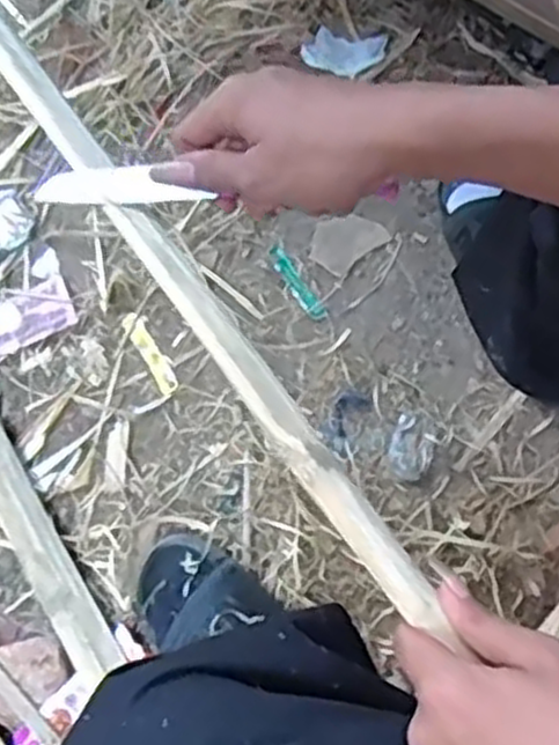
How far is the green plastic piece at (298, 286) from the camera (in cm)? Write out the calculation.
Endpoints: (272, 248), (321, 319)
Actual size: about 8.9 cm
Size in the image = sqrt((321 - 272)^2 + (319 - 248)^2) = 86 px
Focal length: about 880 px
Depth = focal length * actual size / size in the image = 880 * 8.9 / 86 = 91.1 cm
